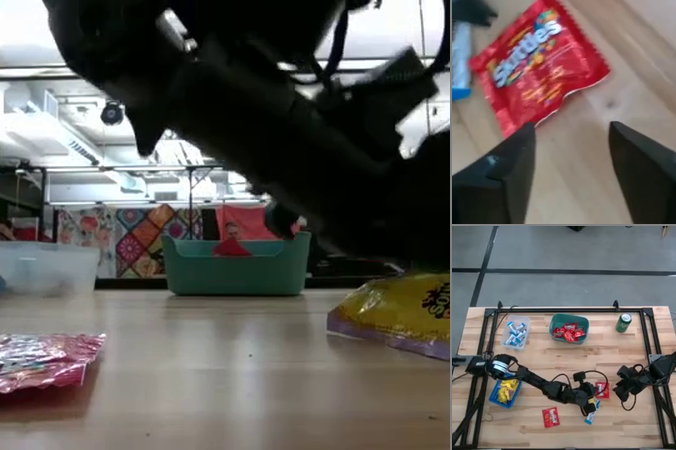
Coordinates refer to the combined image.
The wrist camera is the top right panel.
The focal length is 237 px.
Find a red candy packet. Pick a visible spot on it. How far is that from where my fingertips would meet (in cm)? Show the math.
Where the fingertips would meet: pixel (579, 134), depth ≈ 10.9 cm
Red candy packet: pixel (539, 64), depth ≈ 15.3 cm
Ahead = object depth − fingertip depth = 15.3 − 10.9 = 4.4 cm
Right of the fingertips ≈ -2.1 cm
Down from the fingertips ≈ -3.8 cm
Straight-line distance = √(ahead² + right² + down²) = √(4.4² + (-2.1)² + (-3.8)²) = 6.2 cm
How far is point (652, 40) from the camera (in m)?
0.134
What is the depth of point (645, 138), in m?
0.089
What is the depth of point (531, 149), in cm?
8.4
